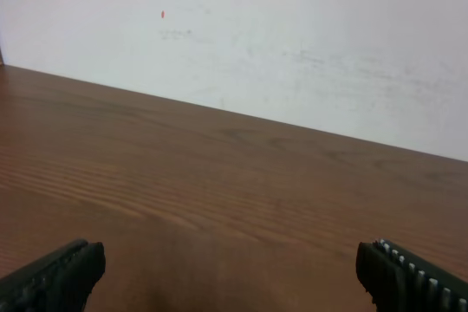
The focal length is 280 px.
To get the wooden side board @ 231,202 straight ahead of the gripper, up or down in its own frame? Down
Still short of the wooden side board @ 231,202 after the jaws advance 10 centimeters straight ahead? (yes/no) Yes
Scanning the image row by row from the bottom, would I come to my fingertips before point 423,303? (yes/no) No
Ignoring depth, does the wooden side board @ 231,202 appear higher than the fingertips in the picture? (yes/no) Yes
